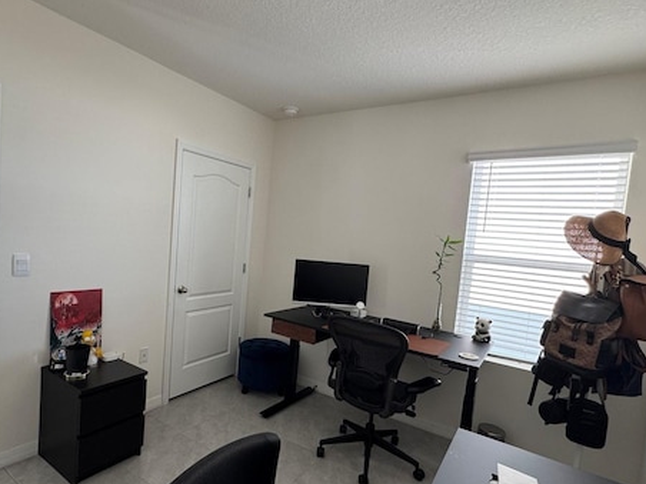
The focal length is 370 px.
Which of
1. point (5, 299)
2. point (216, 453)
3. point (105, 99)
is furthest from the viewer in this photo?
point (105, 99)

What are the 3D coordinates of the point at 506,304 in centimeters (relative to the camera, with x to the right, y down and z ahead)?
(133, 48, 289)

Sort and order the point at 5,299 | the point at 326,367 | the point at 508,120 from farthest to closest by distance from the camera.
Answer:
the point at 326,367
the point at 508,120
the point at 5,299

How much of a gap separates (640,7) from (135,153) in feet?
9.62

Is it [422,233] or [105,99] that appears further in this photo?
[422,233]

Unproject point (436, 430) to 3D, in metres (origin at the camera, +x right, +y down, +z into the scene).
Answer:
(0.88, 1.51, 2.99)

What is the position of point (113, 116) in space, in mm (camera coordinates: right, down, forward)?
(-1439, -850, 2449)

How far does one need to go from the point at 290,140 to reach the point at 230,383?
2510 mm

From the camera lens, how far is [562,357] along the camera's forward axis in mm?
2024

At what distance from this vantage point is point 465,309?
9.97ft

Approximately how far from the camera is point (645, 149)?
252 centimetres

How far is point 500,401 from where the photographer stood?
2.81 metres

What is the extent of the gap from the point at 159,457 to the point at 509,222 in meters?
2.93

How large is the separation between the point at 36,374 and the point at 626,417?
370 centimetres

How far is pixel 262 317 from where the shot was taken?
3.94 m

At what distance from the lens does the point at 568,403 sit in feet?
6.80

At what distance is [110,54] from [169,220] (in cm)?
119

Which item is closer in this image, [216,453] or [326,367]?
[216,453]

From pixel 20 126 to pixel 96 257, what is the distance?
89cm

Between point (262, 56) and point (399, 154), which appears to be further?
point (399, 154)

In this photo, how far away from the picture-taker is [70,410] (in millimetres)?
1933

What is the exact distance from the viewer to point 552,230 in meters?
2.77

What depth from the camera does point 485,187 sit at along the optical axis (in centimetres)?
299
